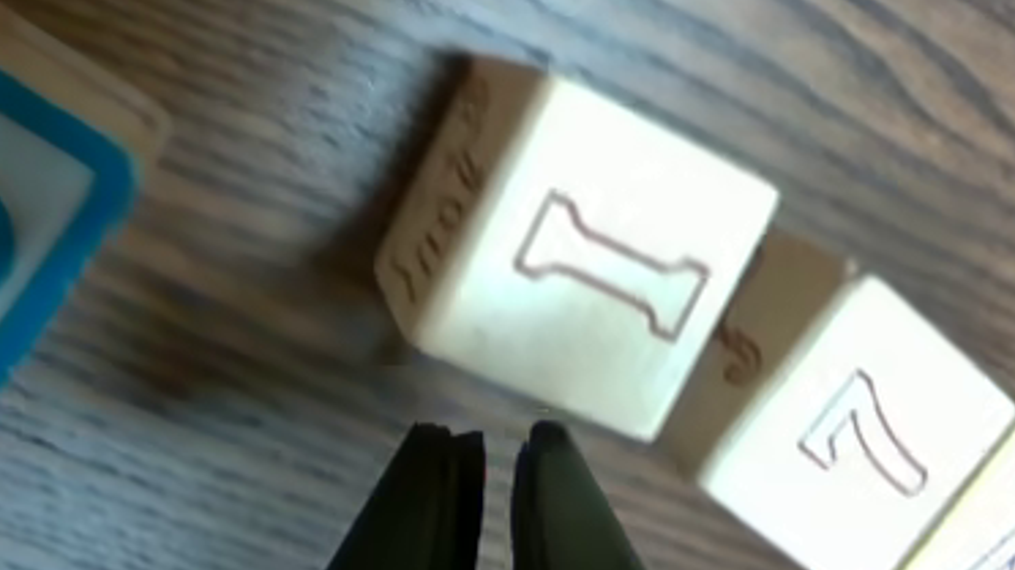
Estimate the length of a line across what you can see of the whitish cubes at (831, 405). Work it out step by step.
Physical size ≈ 3.0 cm
Endpoints: (742, 523), (908, 306)
Apparent size = √((908 − 742)² + (523 − 306)²) = 273 px
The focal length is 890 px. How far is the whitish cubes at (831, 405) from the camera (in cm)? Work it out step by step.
Depth = focal length × physical size ÷ apparent size = 890 × 3.0 ÷ 273 = 9.8 cm
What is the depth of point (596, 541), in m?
0.07
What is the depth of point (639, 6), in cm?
11.6
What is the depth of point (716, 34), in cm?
11.9
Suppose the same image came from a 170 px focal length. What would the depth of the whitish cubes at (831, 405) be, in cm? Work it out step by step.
Depth = focal length × physical size ÷ apparent size = 170 × 3.0 ÷ 273 = 1.9 cm
